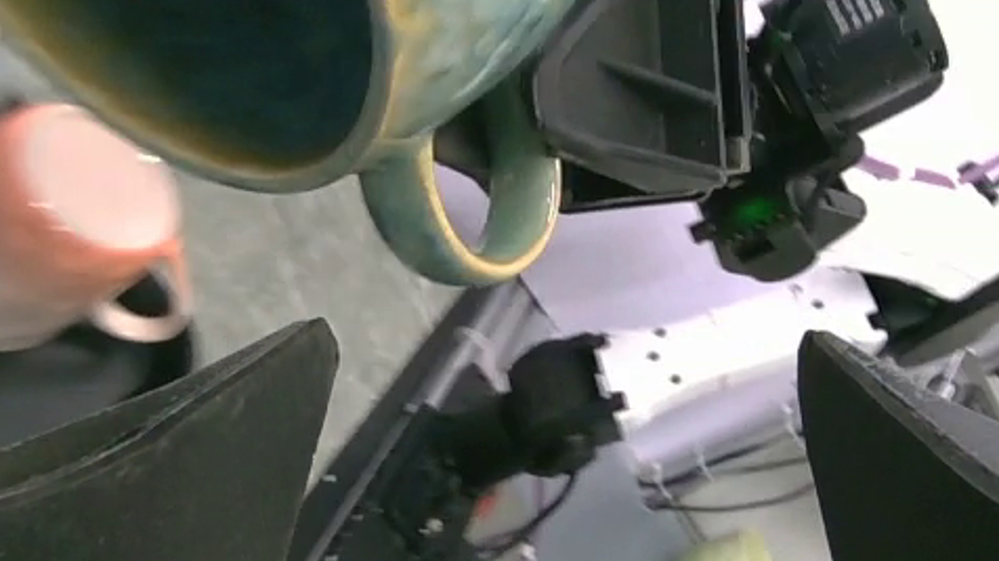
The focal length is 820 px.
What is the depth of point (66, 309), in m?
0.36
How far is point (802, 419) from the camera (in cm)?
14.6
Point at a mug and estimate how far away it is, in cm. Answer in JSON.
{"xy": [47, 213], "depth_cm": 32.2}
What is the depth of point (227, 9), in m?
0.15
